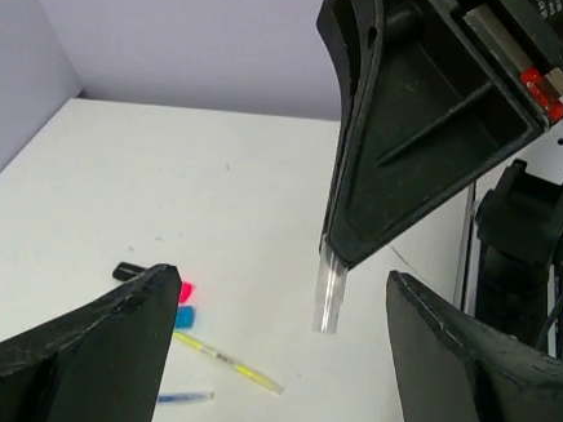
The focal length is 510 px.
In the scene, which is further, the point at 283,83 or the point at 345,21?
the point at 283,83

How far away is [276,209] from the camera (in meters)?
0.66

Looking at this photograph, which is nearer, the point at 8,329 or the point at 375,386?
the point at 375,386

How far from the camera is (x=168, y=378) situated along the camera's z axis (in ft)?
1.72

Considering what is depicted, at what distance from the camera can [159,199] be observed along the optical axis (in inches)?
27.99

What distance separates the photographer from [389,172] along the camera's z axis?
0.563 ft

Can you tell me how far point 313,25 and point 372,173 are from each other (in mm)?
598

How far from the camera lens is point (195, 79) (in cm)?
85.5

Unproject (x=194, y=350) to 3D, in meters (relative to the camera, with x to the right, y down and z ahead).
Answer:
(-0.093, 0.149, 0.542)

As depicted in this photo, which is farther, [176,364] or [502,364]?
[176,364]

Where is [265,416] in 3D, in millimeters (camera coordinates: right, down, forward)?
(-15, 197, 481)

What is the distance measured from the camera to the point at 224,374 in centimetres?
51.7

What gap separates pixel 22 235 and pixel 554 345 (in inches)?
26.34

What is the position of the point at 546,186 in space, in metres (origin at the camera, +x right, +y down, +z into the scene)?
(0.227, -0.021, 0.424)

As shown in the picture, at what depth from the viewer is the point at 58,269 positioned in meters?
0.65

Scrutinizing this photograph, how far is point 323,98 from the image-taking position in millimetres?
804

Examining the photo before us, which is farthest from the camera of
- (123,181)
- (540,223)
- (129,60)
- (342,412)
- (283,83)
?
(129,60)

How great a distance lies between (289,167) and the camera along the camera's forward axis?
2.350 feet

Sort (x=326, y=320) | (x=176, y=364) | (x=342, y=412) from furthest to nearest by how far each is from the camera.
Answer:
(x=176, y=364), (x=342, y=412), (x=326, y=320)

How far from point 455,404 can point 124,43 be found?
875 millimetres

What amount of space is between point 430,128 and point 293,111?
68.1cm

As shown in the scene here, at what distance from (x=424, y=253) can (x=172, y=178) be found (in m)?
0.37

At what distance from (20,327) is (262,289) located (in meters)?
0.29
